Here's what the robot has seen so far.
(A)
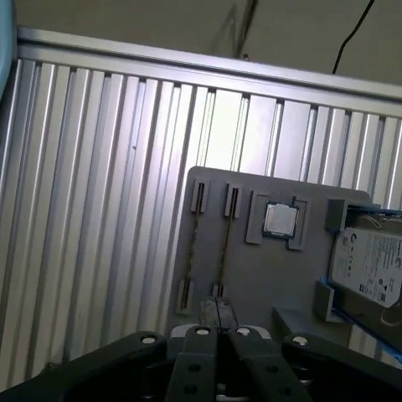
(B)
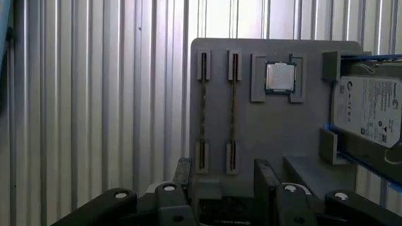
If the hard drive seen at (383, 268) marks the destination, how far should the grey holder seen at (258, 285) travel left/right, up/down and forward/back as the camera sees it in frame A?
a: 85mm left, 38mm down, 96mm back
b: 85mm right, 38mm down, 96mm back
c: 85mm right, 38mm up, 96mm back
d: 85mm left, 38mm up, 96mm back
c
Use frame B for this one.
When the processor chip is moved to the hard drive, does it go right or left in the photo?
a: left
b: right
b
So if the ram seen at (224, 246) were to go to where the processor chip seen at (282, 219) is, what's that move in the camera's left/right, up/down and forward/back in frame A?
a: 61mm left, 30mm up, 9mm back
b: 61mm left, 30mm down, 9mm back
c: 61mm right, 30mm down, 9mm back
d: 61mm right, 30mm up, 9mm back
d
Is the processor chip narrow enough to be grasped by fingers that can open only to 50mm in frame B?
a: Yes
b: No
a
